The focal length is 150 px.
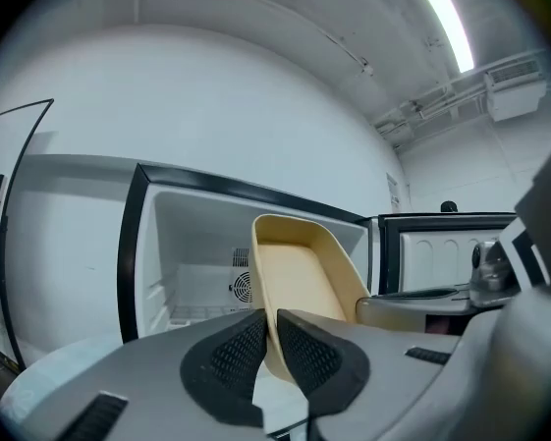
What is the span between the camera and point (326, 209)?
241 millimetres

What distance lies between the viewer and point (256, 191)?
18.8cm

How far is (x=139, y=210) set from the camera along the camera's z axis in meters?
0.12

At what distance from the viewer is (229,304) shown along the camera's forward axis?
0.33 metres

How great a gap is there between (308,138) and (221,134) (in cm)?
60.2

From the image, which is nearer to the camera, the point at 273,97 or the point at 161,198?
the point at 161,198

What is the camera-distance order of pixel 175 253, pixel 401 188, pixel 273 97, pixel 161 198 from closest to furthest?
pixel 161 198
pixel 175 253
pixel 273 97
pixel 401 188

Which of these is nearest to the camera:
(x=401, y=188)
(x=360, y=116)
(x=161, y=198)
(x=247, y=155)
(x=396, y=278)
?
(x=161, y=198)

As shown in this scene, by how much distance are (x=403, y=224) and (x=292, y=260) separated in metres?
0.24

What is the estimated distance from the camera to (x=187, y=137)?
0.60 metres

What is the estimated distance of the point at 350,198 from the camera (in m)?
1.08

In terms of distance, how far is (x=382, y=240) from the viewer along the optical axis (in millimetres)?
253

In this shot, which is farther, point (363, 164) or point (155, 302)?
point (363, 164)

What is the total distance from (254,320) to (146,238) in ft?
0.45

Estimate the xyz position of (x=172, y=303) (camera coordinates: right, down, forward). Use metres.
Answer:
(-0.208, 0.162, 0.235)

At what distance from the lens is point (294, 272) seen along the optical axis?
0.16 metres

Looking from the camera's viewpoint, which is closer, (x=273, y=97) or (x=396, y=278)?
(x=396, y=278)

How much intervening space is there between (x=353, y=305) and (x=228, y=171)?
2.287ft

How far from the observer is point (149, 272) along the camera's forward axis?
134 mm

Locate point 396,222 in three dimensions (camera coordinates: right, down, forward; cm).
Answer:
(23.5, 0.0, 24.3)

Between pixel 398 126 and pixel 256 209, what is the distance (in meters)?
2.76

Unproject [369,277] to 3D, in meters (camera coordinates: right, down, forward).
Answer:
(0.197, 0.116, 0.264)

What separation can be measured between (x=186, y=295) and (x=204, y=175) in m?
0.29
